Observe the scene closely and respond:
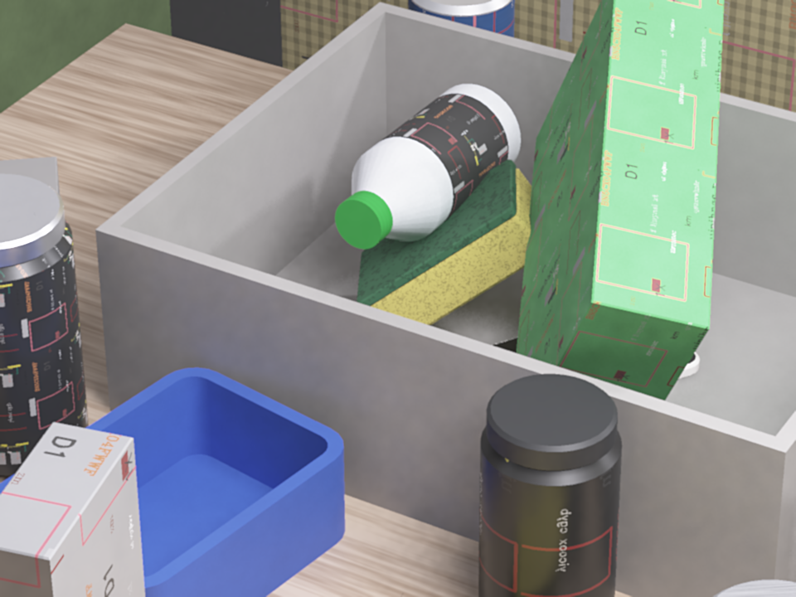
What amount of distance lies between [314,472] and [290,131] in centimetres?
28.4

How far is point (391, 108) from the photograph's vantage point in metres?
1.712

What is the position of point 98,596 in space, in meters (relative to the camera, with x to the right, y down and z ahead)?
(-0.132, 0.131, 1.213)

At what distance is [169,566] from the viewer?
4.390 feet

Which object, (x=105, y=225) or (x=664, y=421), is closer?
(x=664, y=421)

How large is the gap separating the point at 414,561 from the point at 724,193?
0.328m

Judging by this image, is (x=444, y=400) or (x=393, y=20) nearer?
(x=444, y=400)

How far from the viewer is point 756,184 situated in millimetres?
1598

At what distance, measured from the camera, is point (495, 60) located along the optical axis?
165.2 centimetres

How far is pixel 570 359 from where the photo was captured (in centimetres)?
137.4

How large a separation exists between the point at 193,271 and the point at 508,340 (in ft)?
0.706

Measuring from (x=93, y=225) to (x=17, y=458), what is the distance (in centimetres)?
26.1

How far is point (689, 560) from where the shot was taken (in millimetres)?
1370

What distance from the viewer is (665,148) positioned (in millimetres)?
1395

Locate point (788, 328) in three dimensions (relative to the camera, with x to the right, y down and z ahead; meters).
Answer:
(0.226, 0.018, 1.597)

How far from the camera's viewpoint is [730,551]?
135.3cm

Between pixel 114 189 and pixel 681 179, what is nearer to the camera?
pixel 681 179
